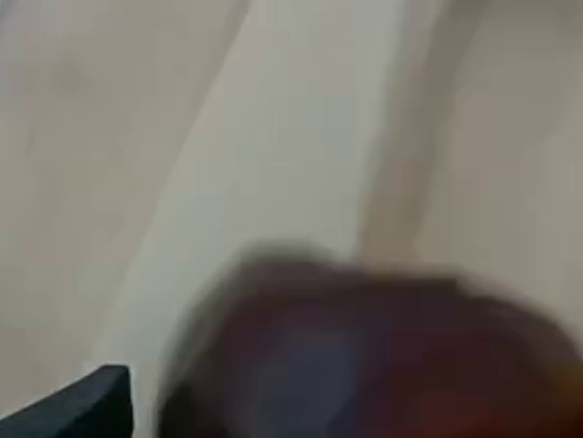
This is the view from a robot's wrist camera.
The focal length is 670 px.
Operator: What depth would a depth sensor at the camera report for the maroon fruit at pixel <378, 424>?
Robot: 7.4 centimetres
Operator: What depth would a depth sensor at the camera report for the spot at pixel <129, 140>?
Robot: 15.2 centimetres
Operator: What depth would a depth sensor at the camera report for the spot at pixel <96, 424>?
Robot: 8.8 centimetres
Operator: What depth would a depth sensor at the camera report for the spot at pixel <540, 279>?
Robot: 14.9 centimetres
